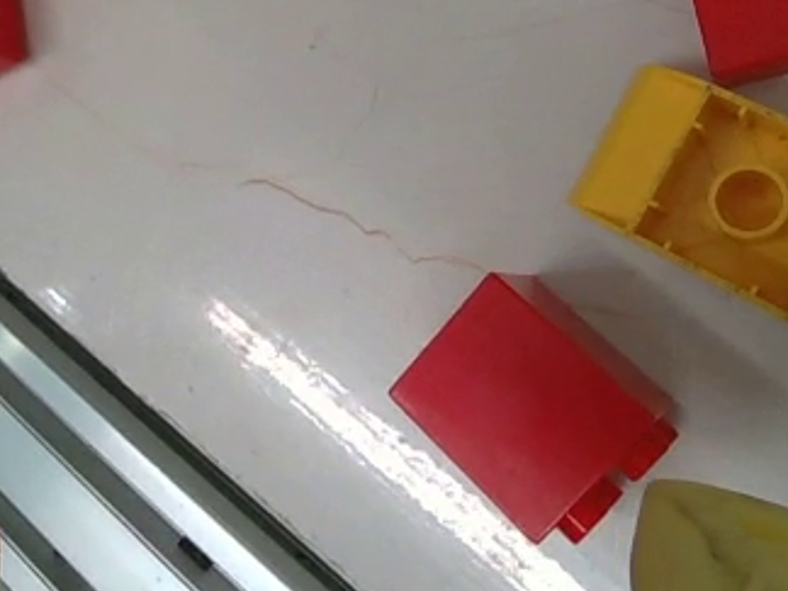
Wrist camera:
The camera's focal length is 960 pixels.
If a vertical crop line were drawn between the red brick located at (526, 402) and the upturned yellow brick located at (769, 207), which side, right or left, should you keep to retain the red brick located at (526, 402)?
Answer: Left
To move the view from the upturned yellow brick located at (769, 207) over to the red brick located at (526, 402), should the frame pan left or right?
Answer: Left
